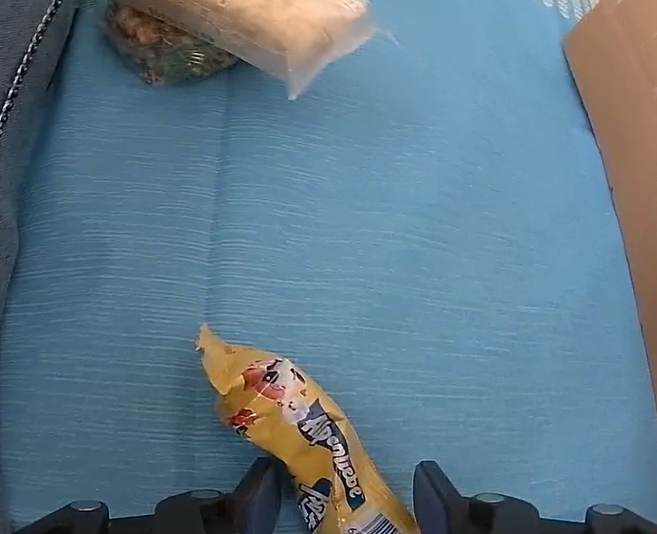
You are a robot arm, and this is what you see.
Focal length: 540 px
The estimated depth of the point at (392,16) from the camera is 283 mm.
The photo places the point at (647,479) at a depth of 205 mm.
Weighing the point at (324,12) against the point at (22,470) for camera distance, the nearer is the point at (22,470).
